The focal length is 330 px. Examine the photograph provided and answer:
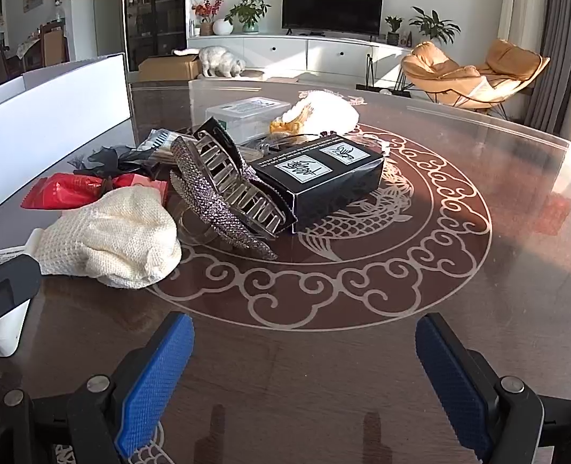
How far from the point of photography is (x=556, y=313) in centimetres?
17.0

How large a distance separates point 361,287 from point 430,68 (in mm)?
2114

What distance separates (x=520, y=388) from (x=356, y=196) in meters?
0.216

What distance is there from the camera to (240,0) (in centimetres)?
250.2

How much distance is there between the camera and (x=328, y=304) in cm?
18.6

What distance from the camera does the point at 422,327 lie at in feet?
0.339

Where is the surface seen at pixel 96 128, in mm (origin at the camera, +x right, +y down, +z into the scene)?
(-264, -141, 389)

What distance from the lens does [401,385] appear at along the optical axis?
14.4 cm

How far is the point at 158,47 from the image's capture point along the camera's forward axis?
286.5 centimetres

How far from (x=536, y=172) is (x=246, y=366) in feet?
1.414

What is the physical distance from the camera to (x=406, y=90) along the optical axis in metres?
2.328

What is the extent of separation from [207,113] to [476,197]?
0.982 ft

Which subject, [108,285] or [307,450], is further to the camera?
[108,285]

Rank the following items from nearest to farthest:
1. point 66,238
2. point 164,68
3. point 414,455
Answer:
point 414,455 → point 66,238 → point 164,68

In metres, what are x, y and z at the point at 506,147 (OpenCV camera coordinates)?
(0.329, -0.126, 0.401)

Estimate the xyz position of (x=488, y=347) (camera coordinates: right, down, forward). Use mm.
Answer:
(116, 68, 156)

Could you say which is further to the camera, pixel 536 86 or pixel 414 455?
pixel 536 86

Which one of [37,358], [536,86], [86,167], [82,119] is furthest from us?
[536,86]

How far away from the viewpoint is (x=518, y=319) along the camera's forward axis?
0.170 meters

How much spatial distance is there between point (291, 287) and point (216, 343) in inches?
2.24

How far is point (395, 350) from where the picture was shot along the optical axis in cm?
16.1

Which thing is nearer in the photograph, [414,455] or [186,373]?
[414,455]

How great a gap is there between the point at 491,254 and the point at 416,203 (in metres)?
0.081
